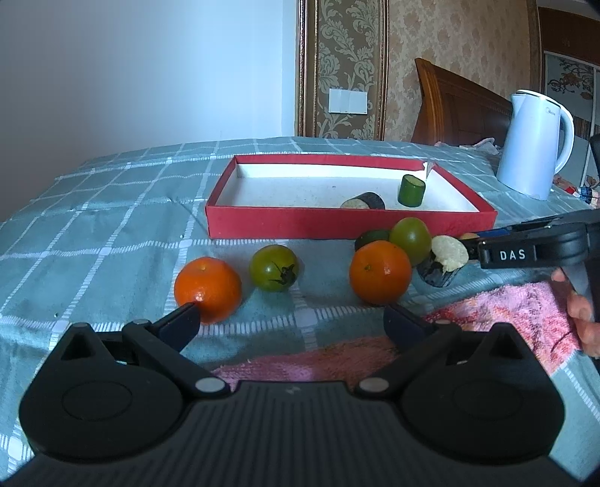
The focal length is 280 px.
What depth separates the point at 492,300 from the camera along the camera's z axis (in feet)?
0.520

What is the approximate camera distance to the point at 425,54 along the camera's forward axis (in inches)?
40.96

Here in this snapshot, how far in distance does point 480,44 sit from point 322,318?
202.5 centimetres

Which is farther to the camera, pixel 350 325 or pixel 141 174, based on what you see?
pixel 141 174

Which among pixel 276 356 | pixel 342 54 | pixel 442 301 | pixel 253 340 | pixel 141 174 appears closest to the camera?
pixel 276 356

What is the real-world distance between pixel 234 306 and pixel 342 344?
7.1 centimetres

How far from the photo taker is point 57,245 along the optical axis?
238 millimetres

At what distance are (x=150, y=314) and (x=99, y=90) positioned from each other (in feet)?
2.870

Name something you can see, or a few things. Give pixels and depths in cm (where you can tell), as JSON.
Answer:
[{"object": "pink towel", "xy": [506, 311], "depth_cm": 14.8}, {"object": "red tray", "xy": [338, 224], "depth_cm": 25.4}, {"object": "green checked cloth", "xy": [113, 232], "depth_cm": 26.7}, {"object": "white kettle", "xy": [534, 144]}, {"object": "wooden headboard", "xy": [457, 108], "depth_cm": 114.4}]

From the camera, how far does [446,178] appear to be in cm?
37.8

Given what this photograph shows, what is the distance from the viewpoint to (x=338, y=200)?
1.132ft

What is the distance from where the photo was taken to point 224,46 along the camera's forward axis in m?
0.750

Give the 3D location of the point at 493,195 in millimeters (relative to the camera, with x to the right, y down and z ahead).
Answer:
(373, -77, 417)

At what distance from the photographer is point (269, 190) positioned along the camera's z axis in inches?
14.42

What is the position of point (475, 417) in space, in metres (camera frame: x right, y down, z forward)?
(0.039, 0.039, 0.041)

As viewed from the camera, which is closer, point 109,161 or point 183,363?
point 183,363

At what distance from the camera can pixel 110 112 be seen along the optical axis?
0.697 meters

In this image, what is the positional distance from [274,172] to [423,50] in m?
1.212
